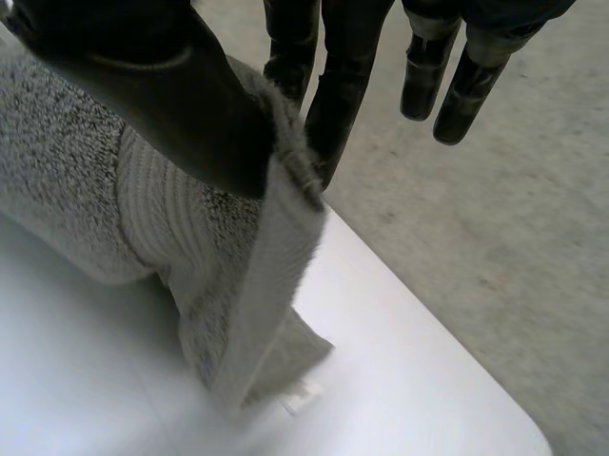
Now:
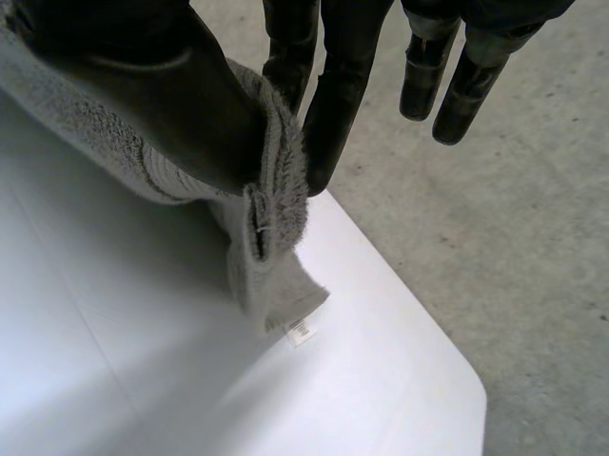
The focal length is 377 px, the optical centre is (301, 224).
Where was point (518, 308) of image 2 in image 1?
[573, 351]
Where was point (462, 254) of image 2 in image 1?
[505, 296]
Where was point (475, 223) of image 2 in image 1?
[515, 264]
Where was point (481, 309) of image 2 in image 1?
[533, 353]
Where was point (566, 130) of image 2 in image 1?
[600, 165]
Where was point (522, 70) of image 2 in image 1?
[546, 111]
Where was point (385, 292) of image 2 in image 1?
[428, 340]
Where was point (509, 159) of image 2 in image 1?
[543, 197]
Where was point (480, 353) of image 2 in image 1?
[537, 402]
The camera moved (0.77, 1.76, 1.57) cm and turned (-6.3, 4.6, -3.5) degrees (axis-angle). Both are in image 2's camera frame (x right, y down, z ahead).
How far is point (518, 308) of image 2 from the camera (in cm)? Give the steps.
Match in image 1: (573, 351)
Lens distortion: small
With the camera's turn undone = (573, 351) rotated by (6.3, -4.6, 3.5) degrees = (516, 315)
Disparity in y = 315 - 308 = 7 px, too small to triangulate
Depth by eye ~ 61.1 cm
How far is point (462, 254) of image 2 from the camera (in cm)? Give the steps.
Match in image 1: (505, 296)
Lens distortion: small
With the camera's turn undone = (505, 296) rotated by (6.3, -4.6, 3.5) degrees = (461, 263)
Disparity in y = 263 - 254 = 9 px, too small to triangulate
Depth by eye ~ 64.4 cm
